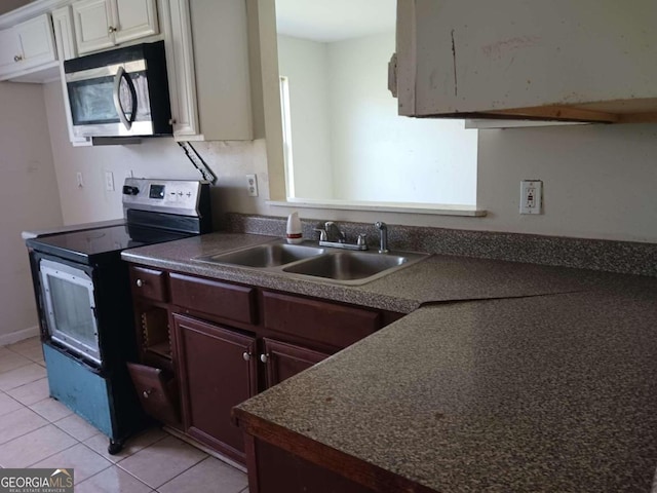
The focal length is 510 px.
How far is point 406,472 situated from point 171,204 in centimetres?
224

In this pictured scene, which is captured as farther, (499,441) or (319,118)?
(319,118)

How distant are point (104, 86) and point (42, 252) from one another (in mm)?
862

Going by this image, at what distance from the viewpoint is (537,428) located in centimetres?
76

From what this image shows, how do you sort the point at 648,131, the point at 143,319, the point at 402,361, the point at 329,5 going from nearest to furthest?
the point at 402,361, the point at 648,131, the point at 143,319, the point at 329,5

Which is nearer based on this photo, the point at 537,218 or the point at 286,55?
the point at 537,218

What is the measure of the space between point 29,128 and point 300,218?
2457mm

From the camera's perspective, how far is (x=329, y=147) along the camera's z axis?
221 inches

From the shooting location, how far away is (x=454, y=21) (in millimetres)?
626

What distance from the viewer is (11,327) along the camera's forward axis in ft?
11.9

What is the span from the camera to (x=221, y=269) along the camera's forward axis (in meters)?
1.87

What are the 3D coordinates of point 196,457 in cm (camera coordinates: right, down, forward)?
(-58, 93, 222)

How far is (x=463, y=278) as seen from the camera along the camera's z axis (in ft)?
5.24

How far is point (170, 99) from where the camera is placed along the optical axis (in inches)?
92.3

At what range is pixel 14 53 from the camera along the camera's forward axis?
311 cm

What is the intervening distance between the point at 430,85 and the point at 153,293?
180cm

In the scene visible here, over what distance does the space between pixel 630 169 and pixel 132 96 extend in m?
2.03

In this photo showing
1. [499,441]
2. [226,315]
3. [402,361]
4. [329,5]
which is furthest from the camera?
[329,5]

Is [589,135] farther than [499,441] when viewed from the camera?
Yes

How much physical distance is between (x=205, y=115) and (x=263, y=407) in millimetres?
1734

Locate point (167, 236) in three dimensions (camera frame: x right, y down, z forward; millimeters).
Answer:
(-815, -49, 2566)

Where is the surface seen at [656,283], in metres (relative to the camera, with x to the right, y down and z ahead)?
(0.94, 0.11, 1.46)

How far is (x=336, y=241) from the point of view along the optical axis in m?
2.22
